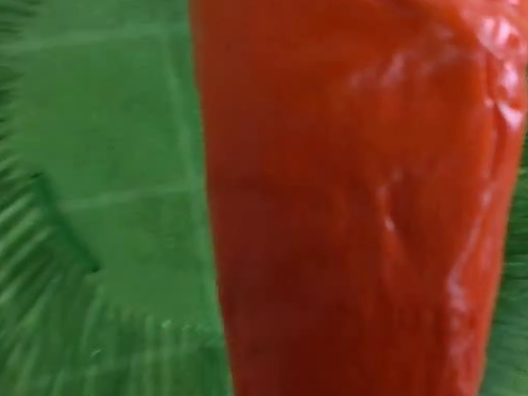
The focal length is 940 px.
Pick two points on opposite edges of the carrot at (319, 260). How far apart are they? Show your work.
Real size ≈ 2.7 cm
Endpoints: (216, 260), (502, 260)
Size in pixels = 502 − 216 = 286 px
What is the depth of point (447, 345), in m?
0.086
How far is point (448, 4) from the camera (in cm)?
7.8
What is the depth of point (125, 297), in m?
0.227
